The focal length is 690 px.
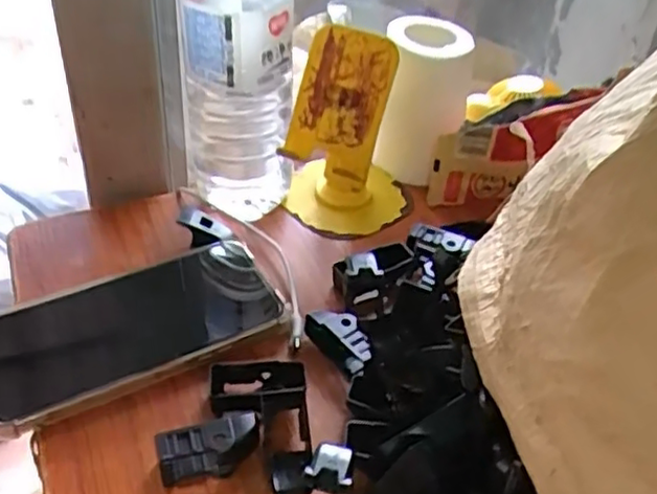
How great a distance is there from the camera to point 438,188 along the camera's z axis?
0.515 m

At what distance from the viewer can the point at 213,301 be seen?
0.543m

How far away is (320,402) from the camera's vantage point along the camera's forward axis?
374mm

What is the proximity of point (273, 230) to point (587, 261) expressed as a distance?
0.306 metres

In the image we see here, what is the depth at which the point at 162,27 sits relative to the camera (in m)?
0.476

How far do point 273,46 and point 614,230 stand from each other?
0.901 ft

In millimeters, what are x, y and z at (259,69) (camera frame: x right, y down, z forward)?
(-42, -109, 426)

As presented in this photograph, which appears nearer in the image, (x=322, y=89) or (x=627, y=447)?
(x=627, y=447)

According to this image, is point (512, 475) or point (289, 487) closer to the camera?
point (512, 475)

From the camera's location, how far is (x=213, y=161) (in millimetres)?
463

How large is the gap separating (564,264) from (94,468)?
242 mm

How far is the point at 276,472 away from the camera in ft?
1.110

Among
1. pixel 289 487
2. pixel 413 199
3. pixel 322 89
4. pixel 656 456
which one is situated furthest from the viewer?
pixel 413 199

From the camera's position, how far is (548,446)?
0.235 meters

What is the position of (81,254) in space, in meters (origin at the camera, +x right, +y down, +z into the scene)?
(-0.163, 0.005, 0.458)

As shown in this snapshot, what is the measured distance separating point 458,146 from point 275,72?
0.146 meters

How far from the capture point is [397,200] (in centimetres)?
53.2

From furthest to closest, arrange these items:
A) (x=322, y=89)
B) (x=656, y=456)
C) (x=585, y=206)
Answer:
(x=322, y=89), (x=585, y=206), (x=656, y=456)

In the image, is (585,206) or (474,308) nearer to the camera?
(585,206)

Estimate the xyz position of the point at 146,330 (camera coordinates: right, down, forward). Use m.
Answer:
(-0.153, 0.070, 0.584)

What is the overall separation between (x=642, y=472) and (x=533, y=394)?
48 mm

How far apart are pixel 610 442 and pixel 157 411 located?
232 mm

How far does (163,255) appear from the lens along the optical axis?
0.446 meters
